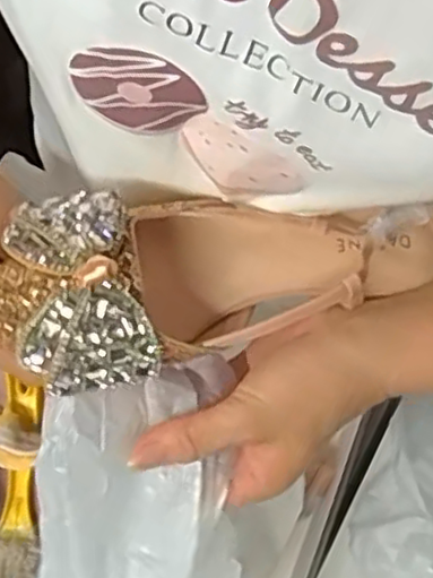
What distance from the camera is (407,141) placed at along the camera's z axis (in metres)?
0.268

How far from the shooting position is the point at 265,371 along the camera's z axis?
1.150 feet

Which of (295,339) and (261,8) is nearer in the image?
(261,8)

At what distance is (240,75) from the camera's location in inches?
10.70

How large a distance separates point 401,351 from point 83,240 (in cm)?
15.3

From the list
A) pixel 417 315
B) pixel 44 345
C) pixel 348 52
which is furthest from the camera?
pixel 417 315

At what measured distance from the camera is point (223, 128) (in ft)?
0.998

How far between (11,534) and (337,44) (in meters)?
0.469

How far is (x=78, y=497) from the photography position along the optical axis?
1.140 ft

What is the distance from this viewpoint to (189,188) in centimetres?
36.9

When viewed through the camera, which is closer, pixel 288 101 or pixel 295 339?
pixel 288 101

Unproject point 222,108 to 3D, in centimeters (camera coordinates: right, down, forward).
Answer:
(0.2, -6.9, 29.0)

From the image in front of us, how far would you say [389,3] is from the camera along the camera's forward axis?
226 mm

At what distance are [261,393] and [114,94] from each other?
145 millimetres

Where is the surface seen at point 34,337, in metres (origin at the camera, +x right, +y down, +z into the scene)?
(-0.074, 0.020, 0.310)

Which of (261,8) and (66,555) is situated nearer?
(261,8)

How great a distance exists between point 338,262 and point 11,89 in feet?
1.033

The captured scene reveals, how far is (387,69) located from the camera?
0.244m

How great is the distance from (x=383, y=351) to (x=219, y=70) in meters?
0.151

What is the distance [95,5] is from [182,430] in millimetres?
183

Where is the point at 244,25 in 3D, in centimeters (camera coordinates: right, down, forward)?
(1.0, -8.9, 25.6)

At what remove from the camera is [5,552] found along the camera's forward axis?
1.867 ft

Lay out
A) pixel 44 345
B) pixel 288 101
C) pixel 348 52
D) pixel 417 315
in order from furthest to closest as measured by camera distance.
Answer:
pixel 417 315 > pixel 44 345 > pixel 288 101 > pixel 348 52
